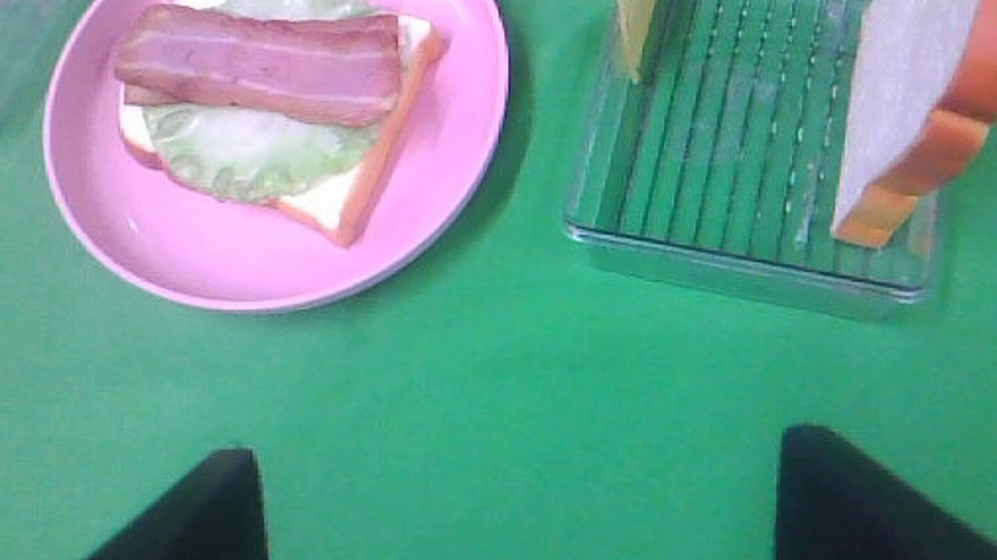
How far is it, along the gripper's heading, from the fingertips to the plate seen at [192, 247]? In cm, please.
30.2 cm in the pointing direction.
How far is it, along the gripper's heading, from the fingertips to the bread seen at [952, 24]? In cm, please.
20.0 cm in the pointing direction.
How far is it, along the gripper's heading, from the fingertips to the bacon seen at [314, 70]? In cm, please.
32.8 cm in the pointing direction.
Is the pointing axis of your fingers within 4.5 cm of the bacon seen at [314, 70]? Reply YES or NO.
NO.
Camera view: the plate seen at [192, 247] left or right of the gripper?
The plate seen at [192, 247]? left.
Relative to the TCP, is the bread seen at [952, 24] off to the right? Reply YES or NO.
YES.
